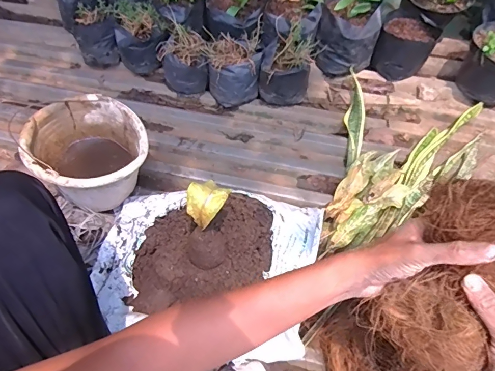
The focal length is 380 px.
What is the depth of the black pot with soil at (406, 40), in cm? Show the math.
Endpoints: (420, 17), (382, 77)
Real span: about 18.5 cm
Span in pixels = sqrt((420 - 382)^2 + (77 - 17)^2) = 71 px
Depth = focal length * real span / span in pixels = 380 * 18.5 / 71 = 99.0 cm
